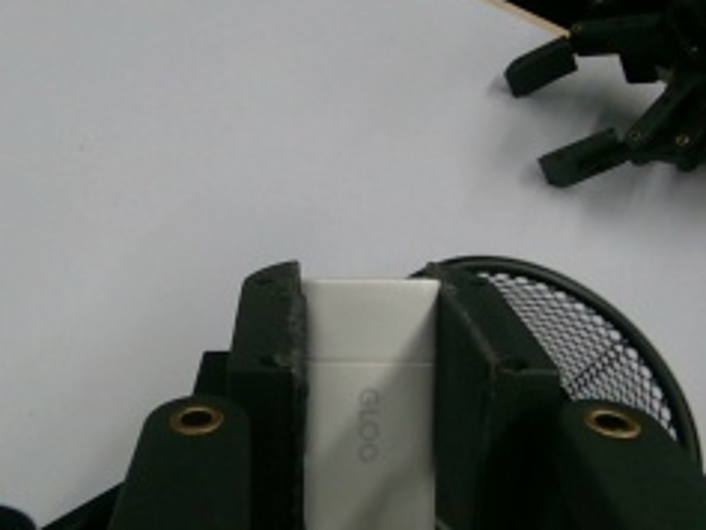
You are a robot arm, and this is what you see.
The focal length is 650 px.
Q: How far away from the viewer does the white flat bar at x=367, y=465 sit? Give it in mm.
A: 95 mm.
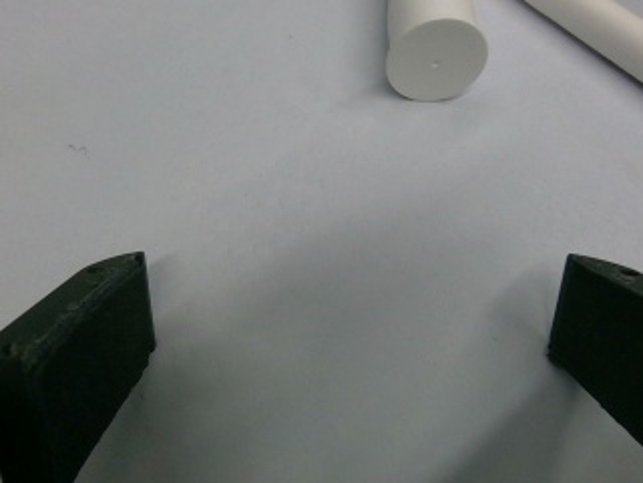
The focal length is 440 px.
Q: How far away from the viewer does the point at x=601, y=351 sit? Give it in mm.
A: 73 mm.
